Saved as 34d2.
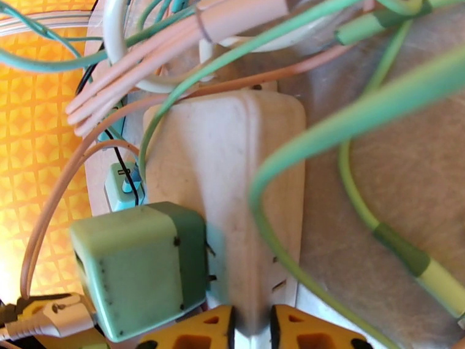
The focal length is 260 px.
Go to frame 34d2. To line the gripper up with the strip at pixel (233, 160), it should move 0.8 centimetres left and 5.4 centimetres up.
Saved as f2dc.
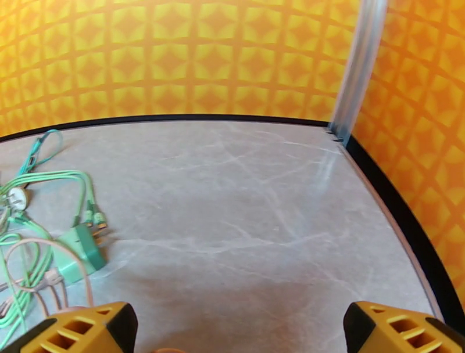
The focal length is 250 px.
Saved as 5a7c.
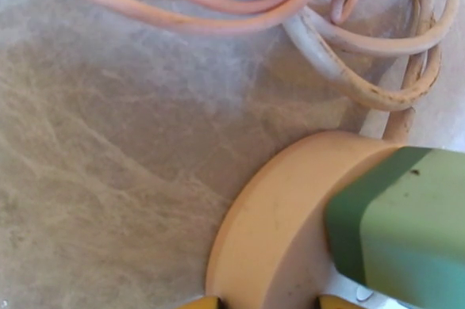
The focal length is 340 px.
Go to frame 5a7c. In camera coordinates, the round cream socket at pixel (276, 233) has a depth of 8.3 centimetres.
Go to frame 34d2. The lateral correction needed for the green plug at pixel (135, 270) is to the left.
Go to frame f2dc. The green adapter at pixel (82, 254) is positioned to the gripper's left.
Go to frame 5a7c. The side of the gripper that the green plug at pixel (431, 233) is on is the right.
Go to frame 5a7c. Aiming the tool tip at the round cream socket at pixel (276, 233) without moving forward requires 0.1 centimetres right and 2.5 centimetres up.
